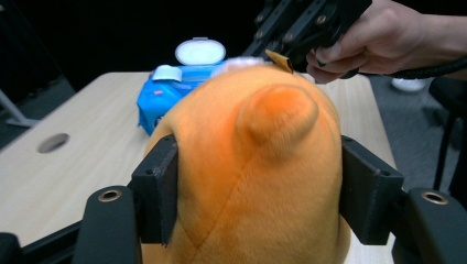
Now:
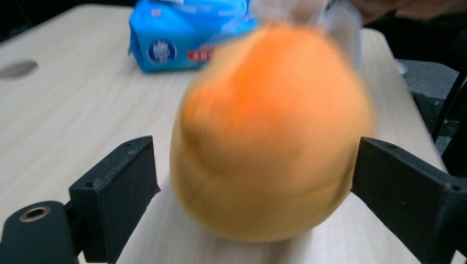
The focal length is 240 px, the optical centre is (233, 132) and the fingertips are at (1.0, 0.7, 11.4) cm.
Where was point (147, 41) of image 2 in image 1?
[152, 116]
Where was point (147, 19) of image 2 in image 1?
[151, 99]
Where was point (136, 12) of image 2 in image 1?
[142, 94]
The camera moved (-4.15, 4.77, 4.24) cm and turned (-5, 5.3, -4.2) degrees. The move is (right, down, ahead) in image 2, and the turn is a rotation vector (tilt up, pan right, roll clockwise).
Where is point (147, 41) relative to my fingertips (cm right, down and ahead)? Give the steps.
Match in image 1: (152, 116)
Lens distortion: small
Corrected for the turn = (152, 116) rotated by (5, -5.3, 4.2) degrees = (128, 87)
Shift in y = 87 - 41 = 46 px
Pixels from centre = 87 - 132 = -45 px
Depth = (focal length · move down - pixels from centre · move ahead) / shift = (240 · 4.77 - (-45) · 4.24) / 46 = (1144.8 - (-190.8)) / 46 = 1335.6 / 46 = 29.0 cm
Right of the camera ≈ -10.5 cm
Down from the camera ≈ -11.1 cm
From the fingertips = (right, down, depth) - fingertips = (-10.5, -11.1, 29.0) - (1.0, 0.7, 11.4) = (-11.5, -11.8, 17.6) cm
If I closed now, would that point be between the fingertips? no
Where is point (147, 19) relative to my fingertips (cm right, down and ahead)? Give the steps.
Match in image 1: (151, 99)
Lens distortion: small
Corrected for the turn = (151, 99) rotated by (5, -5.3, 4.2) degrees = (127, 69)
Shift in y = 69 - 19 = 50 px
Pixels from centre = 69 - 132 = -63 px
Depth = (focal length · move down - pixels from centre · move ahead) / shift = (240 · 4.77 - (-63) · 4.24) / 50 = (1144.8 - (-267.12)) / 50 = 1411.92 / 50 = 28.2 cm
Right of the camera ≈ -10.3 cm
Down from the camera ≈ -13.4 cm
From the fingertips = (right, down, depth) - fingertips = (-10.3, -13.4, 28.2) - (1.0, 0.7, 11.4) = (-11.3, -14.1, 16.8) cm
If I closed now, would that point be between the fingertips? no
